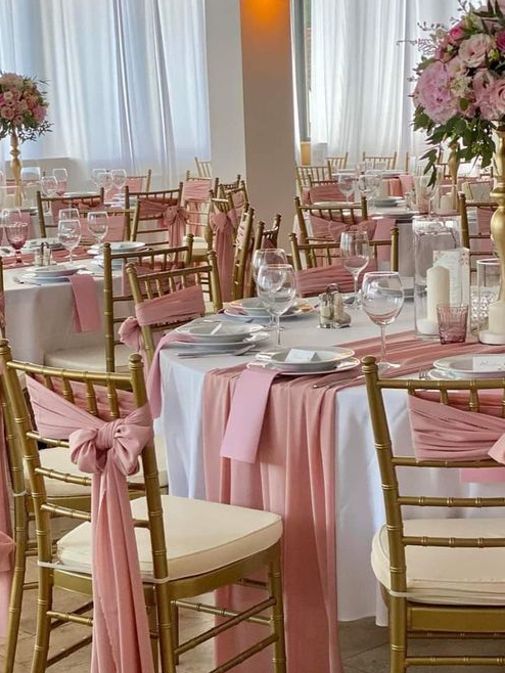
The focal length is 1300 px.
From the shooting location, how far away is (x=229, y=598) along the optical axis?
3298mm

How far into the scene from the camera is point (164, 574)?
9.25 ft

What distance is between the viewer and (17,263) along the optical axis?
19.7ft

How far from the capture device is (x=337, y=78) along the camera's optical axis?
15117 mm

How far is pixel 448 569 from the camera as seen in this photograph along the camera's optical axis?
2.67 meters

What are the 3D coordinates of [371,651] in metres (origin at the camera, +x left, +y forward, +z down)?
(-0.34, 3.68, 0.89)

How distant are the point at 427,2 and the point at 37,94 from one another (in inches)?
295

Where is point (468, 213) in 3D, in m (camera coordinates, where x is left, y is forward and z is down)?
(-1.33, 8.04, -0.76)

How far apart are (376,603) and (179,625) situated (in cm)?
104

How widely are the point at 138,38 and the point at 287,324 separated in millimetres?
11029

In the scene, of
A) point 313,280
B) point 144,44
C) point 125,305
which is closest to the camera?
point 313,280

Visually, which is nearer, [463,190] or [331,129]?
[463,190]

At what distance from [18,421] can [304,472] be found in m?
0.68

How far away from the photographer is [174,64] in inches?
581

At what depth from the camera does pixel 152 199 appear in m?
8.99

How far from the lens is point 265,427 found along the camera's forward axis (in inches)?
123

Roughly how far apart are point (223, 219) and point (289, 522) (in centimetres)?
427

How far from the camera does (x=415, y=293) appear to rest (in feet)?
12.1

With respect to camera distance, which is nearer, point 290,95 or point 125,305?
point 125,305

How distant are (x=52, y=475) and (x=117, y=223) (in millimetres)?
5495

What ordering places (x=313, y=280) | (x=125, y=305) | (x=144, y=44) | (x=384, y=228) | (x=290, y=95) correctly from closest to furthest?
(x=313, y=280), (x=125, y=305), (x=384, y=228), (x=290, y=95), (x=144, y=44)

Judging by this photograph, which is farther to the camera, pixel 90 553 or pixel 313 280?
pixel 313 280

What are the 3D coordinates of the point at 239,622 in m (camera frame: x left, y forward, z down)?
(0.03, 3.08, 0.67)
